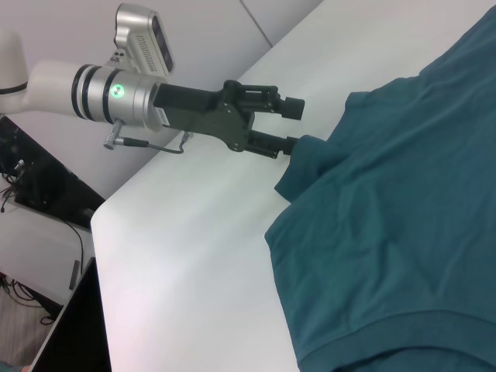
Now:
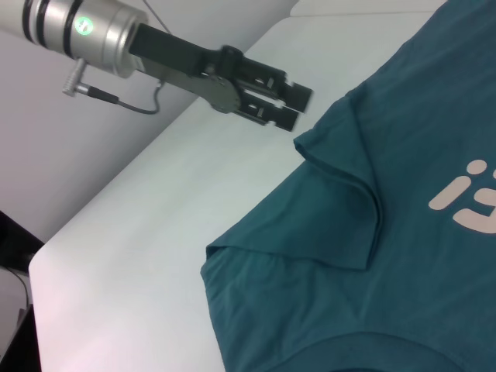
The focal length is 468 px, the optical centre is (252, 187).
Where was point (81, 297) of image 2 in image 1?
[143, 253]
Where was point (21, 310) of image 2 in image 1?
[76, 261]
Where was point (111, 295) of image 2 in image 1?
[173, 253]
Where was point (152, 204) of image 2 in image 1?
[212, 166]
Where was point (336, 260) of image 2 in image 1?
[411, 234]
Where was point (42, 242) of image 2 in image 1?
[103, 199]
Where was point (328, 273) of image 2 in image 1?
[402, 247]
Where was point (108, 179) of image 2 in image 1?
[167, 140]
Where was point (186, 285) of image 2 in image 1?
[248, 249]
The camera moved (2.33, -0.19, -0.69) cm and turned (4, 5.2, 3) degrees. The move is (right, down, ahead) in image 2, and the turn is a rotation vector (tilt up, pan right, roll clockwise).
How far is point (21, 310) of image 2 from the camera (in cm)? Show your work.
Match in image 1: (76, 261)
Lens distortion: small
Corrected for the turn = (76, 261) rotated by (-4, -5.2, -3) degrees = (28, 309)
Parallax in x = 28 - 21 = 7 px, too small to triangulate
Depth by eye: about 159.1 cm
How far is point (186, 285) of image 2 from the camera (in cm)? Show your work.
Match in image 1: (248, 249)
Lens distortion: small
Corrected for the turn = (248, 249) rotated by (-4, -5.2, -3) degrees = (209, 284)
Parallax in x = 209 - 186 = 23 px
Pixels from centre = 209 - 252 = -43 px
Depth = (focal length * move right - pixels from centre * move ahead) / parallax = (468 * 2.33 - (-43) * (-0.69)) / 23 = (1090.44 - 29.67) / 23 = 1060.77 / 23 = 46.1 cm
